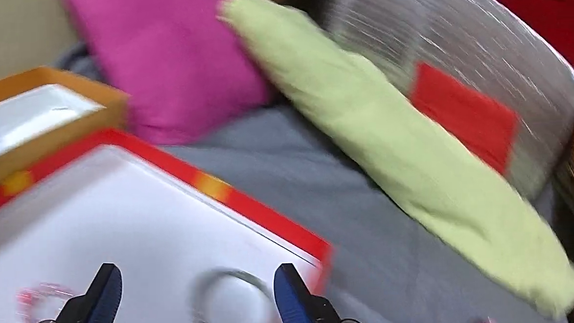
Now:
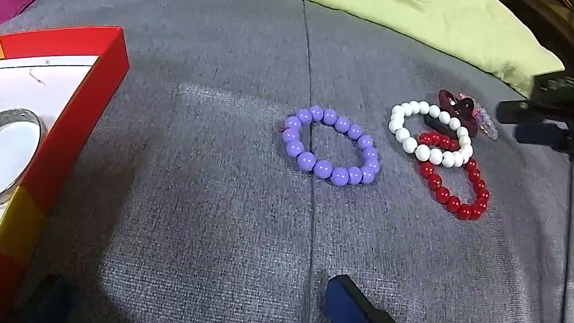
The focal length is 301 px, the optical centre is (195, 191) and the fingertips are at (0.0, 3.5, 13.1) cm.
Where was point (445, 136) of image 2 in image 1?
out of view
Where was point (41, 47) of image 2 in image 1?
[261, 218]
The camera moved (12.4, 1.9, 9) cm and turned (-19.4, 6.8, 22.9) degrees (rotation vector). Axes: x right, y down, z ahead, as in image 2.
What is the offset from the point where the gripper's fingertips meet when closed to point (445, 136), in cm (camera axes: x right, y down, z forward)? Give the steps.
Match in image 1: out of view, so can't triangulate
Estimated depth ≈ 14.7 cm
Right of the camera ≈ 16.8 cm
Down from the camera ≈ -3.7 cm
Offset = (right, down, depth) − fingertips = (16.8, -3.7, 14.7) − (0.0, 3.5, 13.1) = (16.8, -7.2, 1.6) cm
Would closing now pinch that exact spot? no
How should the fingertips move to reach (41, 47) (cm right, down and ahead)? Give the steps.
Match in image 1: (261, 218)
Lens distortion: too large to triangulate
Estimated depth ≈ 17.4 cm
Right of the camera ≈ -10.9 cm
Down from the camera ≈ -10.2 cm
Offset = (right, down, depth) − fingertips = (-10.9, -10.2, 17.4) − (0.0, 3.5, 13.1) = (-10.9, -13.7, 4.3) cm
Would closing now pinch that exact spot? no
